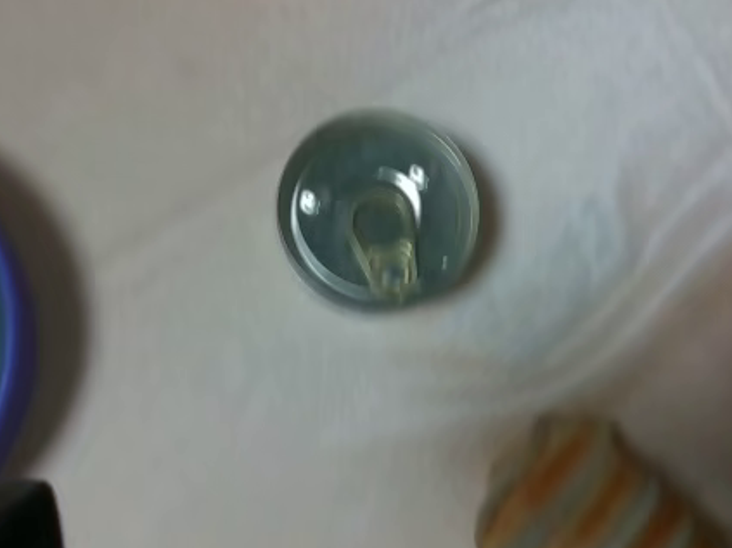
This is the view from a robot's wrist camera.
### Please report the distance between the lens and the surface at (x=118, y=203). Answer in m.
The depth is 0.36 metres.

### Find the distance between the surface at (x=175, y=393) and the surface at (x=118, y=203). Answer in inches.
Roughly 3 inches in a straight line.

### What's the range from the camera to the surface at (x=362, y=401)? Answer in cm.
35 centimetres or so.

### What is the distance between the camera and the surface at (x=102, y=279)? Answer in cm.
35 centimetres from the camera.

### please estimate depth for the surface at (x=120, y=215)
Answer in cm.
About 36 centimetres.

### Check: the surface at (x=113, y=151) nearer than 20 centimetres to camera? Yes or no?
no

